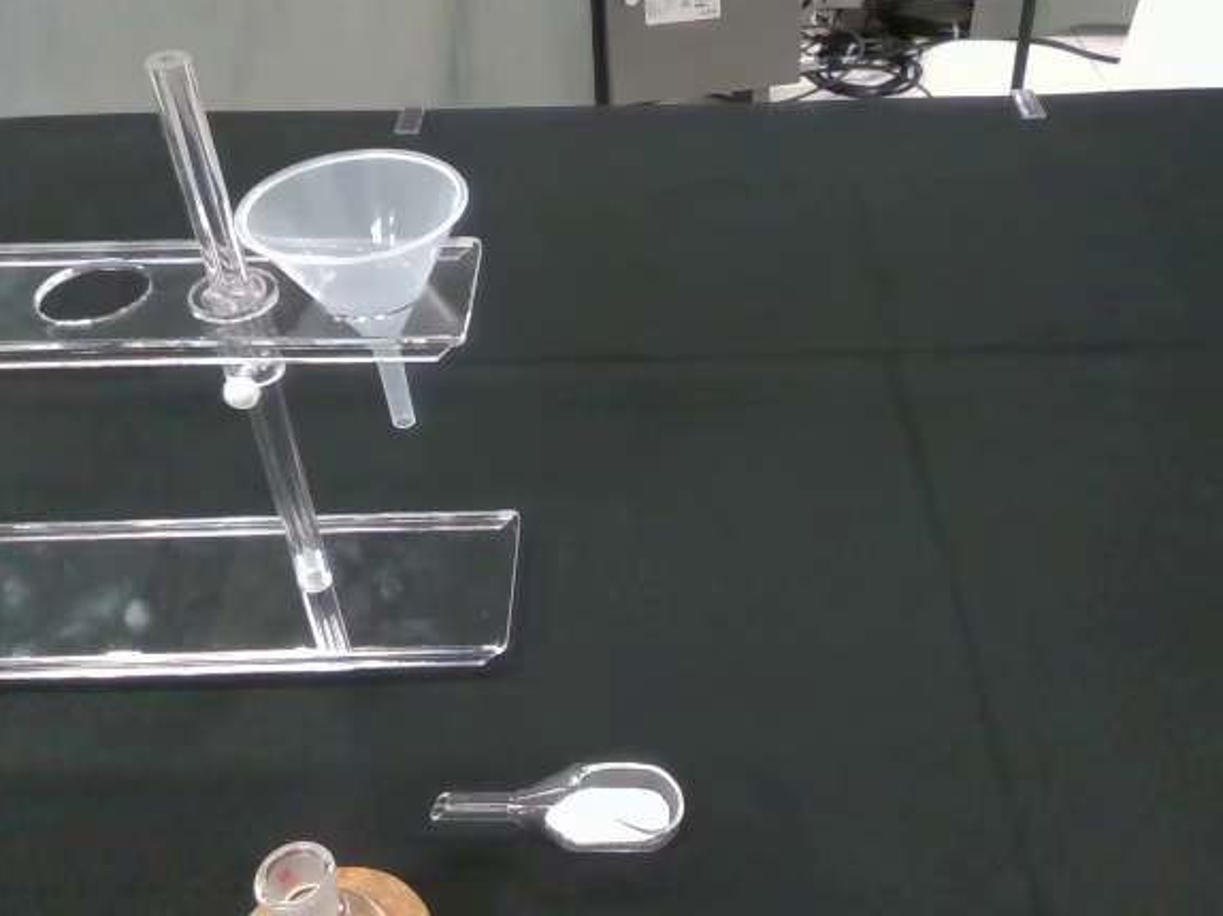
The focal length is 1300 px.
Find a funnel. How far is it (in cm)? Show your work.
Pixel: (354, 233)
Edges: (277, 174), (433, 266)
Size in the image = √((433 − 277)² + (266 − 174)²) = 181 px
True size ≈ 7.5 cm
Depth = focal length × true size / size in the image = 1300 × 7.5 / 181 = 53.9 cm
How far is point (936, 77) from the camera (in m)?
2.126
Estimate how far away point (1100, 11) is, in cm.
201.3
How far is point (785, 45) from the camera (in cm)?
193.9
